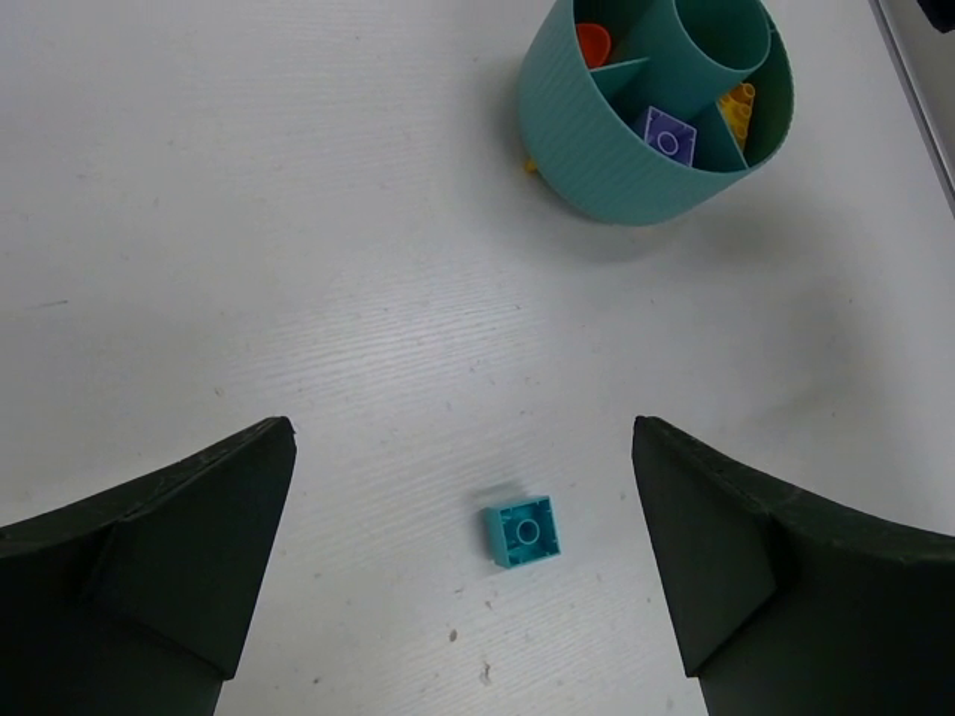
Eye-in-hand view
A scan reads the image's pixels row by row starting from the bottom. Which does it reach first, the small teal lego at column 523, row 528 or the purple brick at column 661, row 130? the small teal lego
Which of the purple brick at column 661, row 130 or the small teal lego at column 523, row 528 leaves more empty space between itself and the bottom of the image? the purple brick
